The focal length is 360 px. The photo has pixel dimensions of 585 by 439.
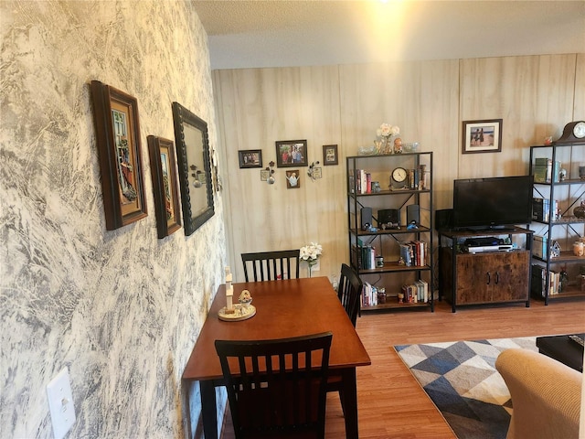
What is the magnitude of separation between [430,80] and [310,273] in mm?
2561

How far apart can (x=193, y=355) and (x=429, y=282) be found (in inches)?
130

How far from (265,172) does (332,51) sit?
4.65 ft

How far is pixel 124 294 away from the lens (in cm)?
104

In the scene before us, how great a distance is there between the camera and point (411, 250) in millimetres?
3994

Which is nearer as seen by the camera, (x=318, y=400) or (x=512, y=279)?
(x=318, y=400)

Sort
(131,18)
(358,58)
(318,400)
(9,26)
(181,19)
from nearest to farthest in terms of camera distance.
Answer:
(9,26)
(131,18)
(318,400)
(181,19)
(358,58)

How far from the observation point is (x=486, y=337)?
11.0 ft

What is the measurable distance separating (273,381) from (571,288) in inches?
169

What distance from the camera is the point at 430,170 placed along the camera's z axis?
3.91 meters

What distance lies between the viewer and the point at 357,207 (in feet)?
13.5

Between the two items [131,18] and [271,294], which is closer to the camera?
[131,18]

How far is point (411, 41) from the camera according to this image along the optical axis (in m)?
3.33

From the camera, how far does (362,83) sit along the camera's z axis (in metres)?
3.97

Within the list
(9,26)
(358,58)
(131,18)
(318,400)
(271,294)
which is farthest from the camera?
(358,58)

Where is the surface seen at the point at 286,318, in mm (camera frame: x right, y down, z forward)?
(-34, 563, 2039)

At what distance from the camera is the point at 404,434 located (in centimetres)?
219

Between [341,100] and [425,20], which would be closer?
[425,20]

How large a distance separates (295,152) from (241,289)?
1.88 meters

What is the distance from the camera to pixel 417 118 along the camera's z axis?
4.04 meters

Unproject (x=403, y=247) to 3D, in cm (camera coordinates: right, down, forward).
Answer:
(125, 31, 404)

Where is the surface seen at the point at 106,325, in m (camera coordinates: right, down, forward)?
(-0.48, 0.27, 0.92)

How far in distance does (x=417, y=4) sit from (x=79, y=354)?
2.89 meters
